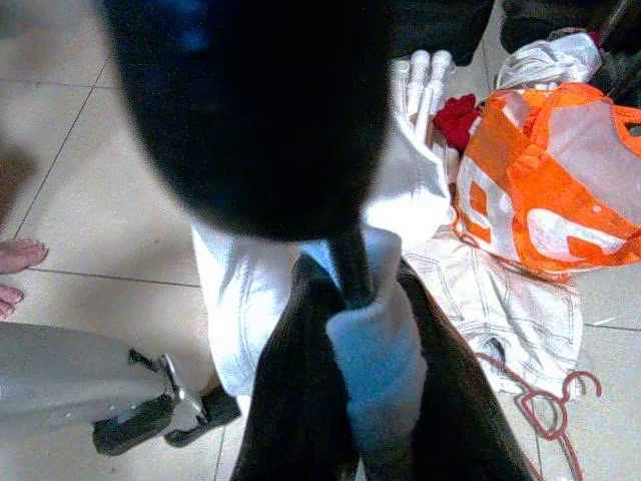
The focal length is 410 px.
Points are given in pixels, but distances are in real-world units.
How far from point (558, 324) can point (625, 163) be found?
1.040 ft

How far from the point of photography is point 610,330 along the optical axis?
0.819 m

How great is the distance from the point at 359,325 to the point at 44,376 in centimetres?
36.4

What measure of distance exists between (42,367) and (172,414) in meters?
0.194

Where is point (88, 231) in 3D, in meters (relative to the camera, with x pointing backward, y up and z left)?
(-0.942, 0.011, 0.539)

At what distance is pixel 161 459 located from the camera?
2.373 ft

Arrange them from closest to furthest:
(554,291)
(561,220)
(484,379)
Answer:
(484,379) < (561,220) < (554,291)

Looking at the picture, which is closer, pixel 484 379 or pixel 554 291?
pixel 484 379

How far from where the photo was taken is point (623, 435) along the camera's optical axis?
28.54 inches

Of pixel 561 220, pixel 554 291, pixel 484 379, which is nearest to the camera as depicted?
pixel 484 379

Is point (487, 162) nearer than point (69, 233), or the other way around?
point (487, 162)

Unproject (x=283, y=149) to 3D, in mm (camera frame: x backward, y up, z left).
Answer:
(-74, 16, 6)

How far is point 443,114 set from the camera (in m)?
0.988

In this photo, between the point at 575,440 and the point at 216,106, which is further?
the point at 575,440

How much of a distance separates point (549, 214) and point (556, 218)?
0.012 m

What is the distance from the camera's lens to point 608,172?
0.677 m

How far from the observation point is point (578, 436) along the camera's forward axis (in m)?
0.722

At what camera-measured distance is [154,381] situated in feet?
1.480

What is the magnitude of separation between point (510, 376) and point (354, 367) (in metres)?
0.803

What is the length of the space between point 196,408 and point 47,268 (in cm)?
57.9

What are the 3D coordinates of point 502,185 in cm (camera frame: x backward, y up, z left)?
(-70.7, 9.0, -32.3)

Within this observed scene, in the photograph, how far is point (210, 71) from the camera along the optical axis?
0.067 meters

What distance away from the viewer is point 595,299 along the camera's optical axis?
33.47 inches
